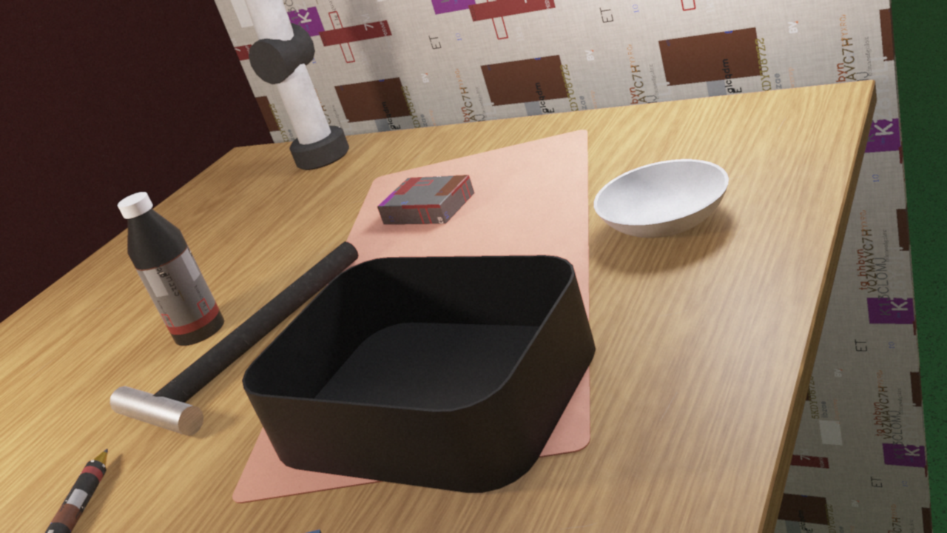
From the camera's point of view, is the hammer at 226,352 more than 50cm away? True or false? True
From the camera's point of view, is the bottle at 169,273 more than 180cm away? True or false? False
From the camera's point of view, is pixel 928,58 more than 200cm away? True or false? True
From the camera's point of view, is the box at 426,200 more than 80cm away? True or false? True
From the camera's point of view, is the bin at 427,362 more than 200cm away? True or false? False
